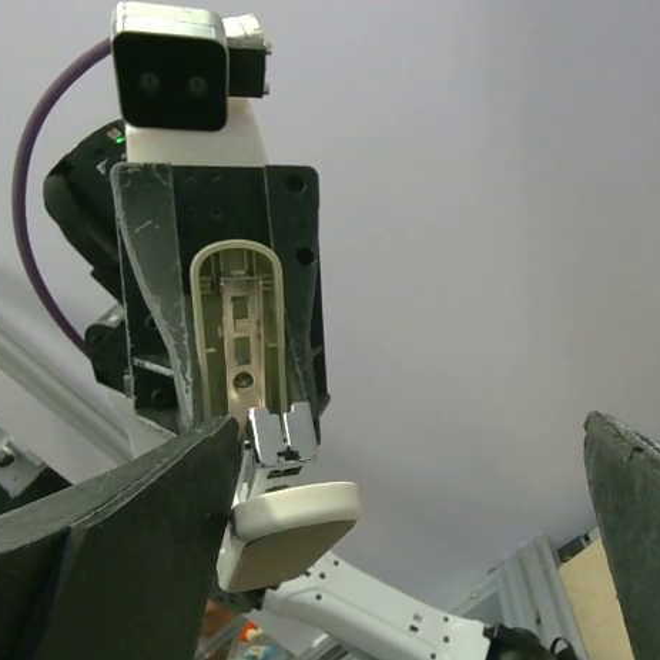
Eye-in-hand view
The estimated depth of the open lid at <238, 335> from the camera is 19.9 cm.
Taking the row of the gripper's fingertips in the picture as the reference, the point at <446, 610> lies below it.
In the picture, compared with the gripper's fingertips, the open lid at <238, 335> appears higher.
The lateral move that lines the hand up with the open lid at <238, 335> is 5.4 cm left.
